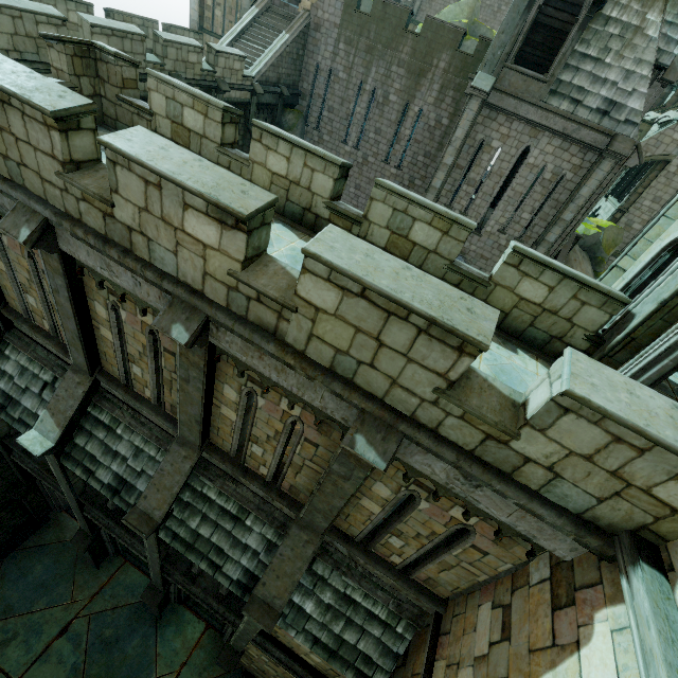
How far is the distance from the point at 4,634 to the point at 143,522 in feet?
34.3

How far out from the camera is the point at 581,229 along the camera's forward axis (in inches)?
1036

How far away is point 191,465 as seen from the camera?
7.48 metres

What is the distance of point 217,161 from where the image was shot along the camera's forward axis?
7.59 metres

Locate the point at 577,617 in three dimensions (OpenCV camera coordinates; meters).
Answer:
(2.93, 3.41, 4.16)

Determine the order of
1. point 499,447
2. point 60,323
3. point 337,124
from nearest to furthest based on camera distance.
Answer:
point 499,447
point 60,323
point 337,124

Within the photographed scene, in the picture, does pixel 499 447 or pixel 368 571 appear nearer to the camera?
pixel 499 447

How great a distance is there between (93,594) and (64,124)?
16.3 metres

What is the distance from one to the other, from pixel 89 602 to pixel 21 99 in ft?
54.0

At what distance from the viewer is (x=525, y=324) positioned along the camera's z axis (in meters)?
6.50

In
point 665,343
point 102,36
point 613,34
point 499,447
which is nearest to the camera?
point 499,447

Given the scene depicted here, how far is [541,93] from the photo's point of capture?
602 inches

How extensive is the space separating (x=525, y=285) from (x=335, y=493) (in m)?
5.05

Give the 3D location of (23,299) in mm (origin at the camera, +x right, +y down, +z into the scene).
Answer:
(-7619, -960, 8195)

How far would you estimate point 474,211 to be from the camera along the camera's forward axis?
19047mm

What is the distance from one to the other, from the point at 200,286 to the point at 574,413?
4755 mm

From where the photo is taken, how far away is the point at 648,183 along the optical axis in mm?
26922

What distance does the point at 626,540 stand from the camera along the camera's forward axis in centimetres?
370

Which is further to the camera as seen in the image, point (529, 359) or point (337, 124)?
point (337, 124)

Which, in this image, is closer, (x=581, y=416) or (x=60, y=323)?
(x=581, y=416)

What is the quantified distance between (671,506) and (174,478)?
27.0 ft

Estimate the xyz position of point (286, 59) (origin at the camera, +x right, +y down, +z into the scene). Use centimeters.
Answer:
(-318, -1692, 2055)

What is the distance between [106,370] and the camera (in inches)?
319
